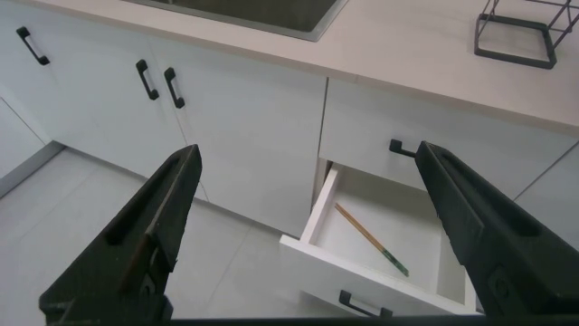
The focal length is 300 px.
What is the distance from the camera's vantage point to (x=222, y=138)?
0.71m

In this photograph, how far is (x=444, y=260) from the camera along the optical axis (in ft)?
2.15

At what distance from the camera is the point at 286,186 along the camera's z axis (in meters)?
0.76

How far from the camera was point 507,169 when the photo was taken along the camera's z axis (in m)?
0.48

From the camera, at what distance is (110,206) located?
1.08 metres

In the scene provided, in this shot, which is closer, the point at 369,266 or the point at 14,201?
the point at 369,266

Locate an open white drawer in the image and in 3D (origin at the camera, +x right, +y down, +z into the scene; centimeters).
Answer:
(316, 213), at (6.4, 9.6, 63.0)

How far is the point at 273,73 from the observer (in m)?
0.50

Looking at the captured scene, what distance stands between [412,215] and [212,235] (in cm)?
65.1

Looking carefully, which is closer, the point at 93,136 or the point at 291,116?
the point at 291,116

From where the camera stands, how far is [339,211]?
74.6 centimetres

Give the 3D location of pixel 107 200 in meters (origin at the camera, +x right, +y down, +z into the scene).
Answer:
(-0.667, 0.120, 1.099)

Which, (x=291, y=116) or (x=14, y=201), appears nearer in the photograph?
(x=291, y=116)

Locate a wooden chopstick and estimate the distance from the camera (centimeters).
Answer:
[371,237], 70.5 centimeters

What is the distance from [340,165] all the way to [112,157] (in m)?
0.81

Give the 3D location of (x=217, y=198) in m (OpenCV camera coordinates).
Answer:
(-0.222, 0.099, 0.962)

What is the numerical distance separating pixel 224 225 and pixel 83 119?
1.813 feet

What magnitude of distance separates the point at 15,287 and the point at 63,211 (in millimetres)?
264

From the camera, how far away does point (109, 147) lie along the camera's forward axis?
97.0 centimetres
